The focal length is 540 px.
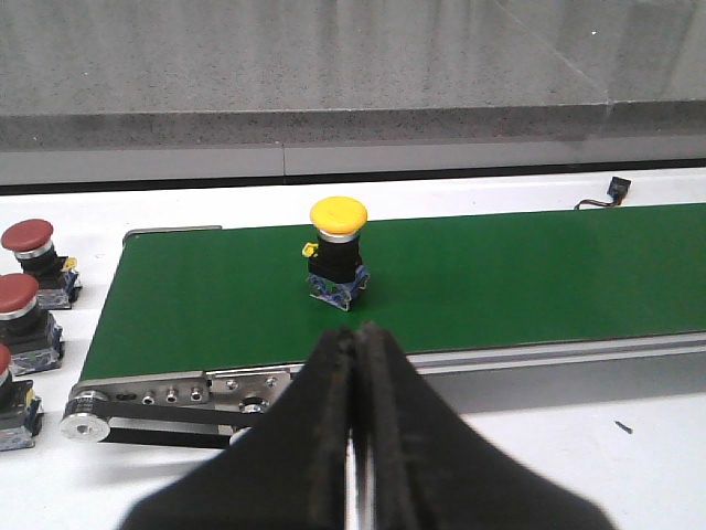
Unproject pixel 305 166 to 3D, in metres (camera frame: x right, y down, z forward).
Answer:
(-0.058, -0.087, 0.634)

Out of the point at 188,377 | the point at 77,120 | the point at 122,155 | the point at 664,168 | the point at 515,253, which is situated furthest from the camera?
the point at 664,168

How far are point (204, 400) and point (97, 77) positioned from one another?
17.76 inches

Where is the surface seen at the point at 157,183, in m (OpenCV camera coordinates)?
(-0.226, -0.065, 0.623)

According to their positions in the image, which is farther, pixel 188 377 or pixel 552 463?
pixel 552 463

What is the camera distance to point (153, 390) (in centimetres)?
33.2

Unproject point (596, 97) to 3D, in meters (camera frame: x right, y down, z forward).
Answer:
(0.278, -0.164, 0.625)

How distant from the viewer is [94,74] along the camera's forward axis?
634 millimetres

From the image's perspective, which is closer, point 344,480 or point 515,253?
point 344,480

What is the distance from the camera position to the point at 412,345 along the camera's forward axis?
0.36 meters

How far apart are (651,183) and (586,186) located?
0.08m

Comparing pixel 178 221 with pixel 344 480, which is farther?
pixel 178 221

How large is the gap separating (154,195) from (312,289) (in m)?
0.30

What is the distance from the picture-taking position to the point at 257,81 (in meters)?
0.63

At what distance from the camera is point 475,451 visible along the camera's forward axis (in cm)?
6.7

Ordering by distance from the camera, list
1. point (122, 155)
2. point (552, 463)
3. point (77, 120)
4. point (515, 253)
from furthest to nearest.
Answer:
point (122, 155) → point (77, 120) → point (515, 253) → point (552, 463)

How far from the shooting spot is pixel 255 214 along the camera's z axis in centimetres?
58.7

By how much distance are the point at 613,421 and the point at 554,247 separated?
13.6 cm

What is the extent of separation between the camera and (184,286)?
0.40m

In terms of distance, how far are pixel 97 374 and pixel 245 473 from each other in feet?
1.03

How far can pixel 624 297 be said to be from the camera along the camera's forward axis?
39.7 cm

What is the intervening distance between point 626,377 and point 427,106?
1.084 feet

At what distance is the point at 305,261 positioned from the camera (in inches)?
16.69
